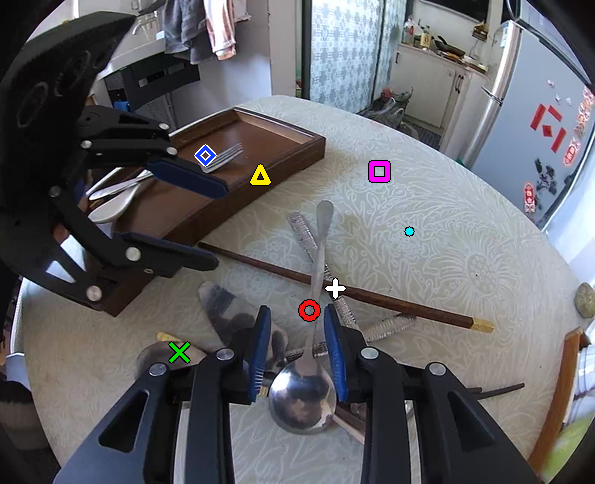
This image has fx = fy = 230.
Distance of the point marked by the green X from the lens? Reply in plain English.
Estimated at 11.7 cm.
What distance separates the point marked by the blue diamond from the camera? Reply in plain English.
Its depth is about 24.6 cm.
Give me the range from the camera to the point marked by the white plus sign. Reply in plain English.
Roughly 15.0 cm from the viewpoint.
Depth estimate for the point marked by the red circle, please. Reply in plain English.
Depth: 15.2 cm.
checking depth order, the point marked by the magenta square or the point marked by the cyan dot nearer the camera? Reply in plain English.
the point marked by the cyan dot
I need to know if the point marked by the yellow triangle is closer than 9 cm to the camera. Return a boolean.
False
